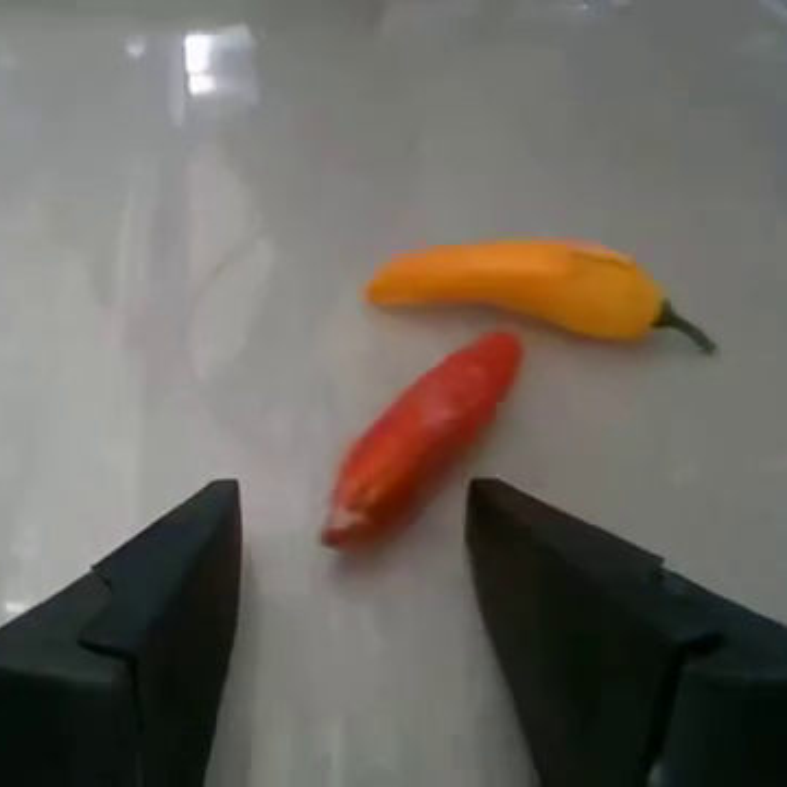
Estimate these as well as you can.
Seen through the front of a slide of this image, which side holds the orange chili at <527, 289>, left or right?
Right.
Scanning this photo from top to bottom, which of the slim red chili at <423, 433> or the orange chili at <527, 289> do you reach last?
The slim red chili.
